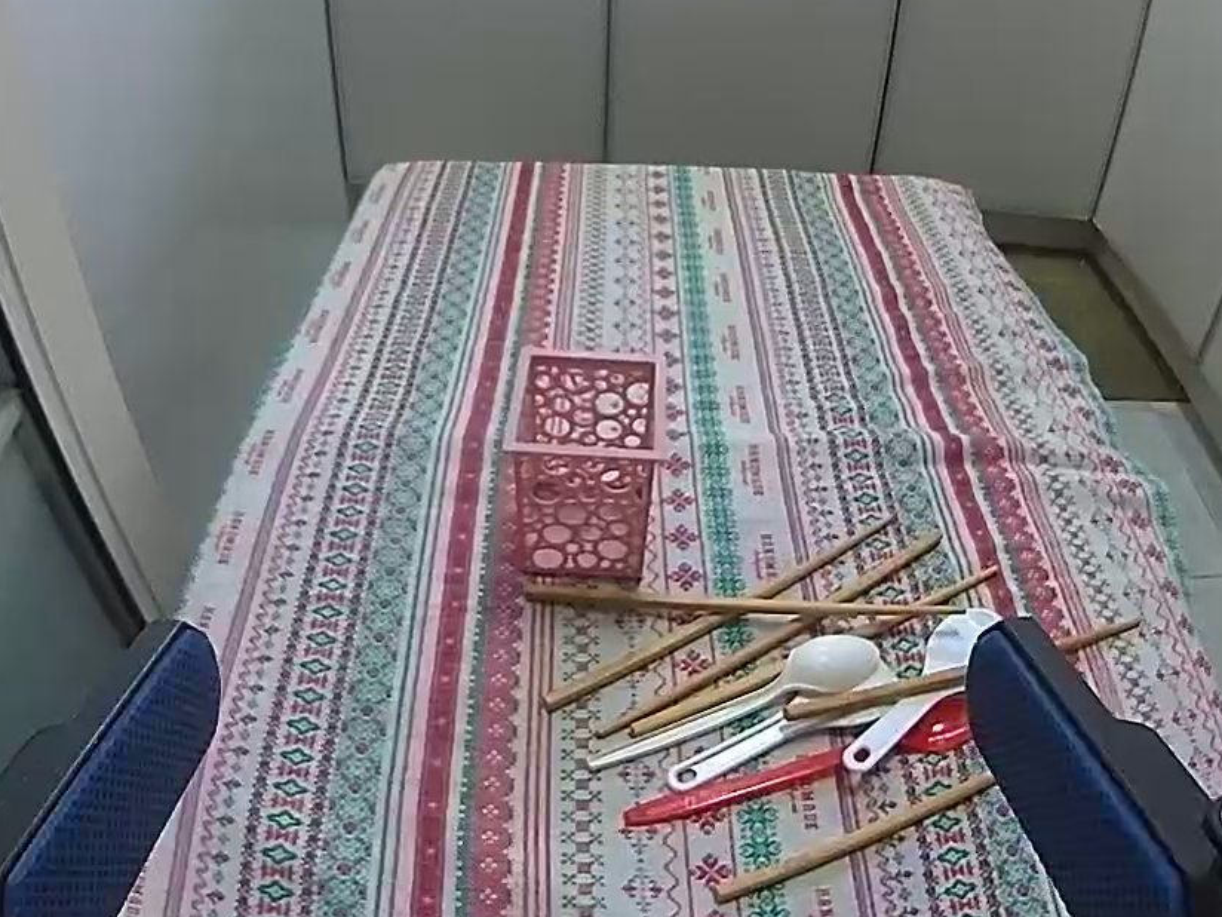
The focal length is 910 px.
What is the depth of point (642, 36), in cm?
121.6
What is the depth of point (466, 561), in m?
0.503
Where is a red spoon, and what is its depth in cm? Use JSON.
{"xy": [942, 729], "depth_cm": 41.6}
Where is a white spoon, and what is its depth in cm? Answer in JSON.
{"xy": [835, 662], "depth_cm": 43.8}
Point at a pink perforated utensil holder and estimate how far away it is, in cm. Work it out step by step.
Location: (589, 407)
Edges: (576, 579), (587, 353)
Span in the image = sqrt((587 - 576)^2 + (579 - 353)^2) = 226 px
True span: about 12.4 cm
Depth = focal length * true span / span in the image = 910 * 12.4 / 226 = 49.9 cm
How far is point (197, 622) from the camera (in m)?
0.453
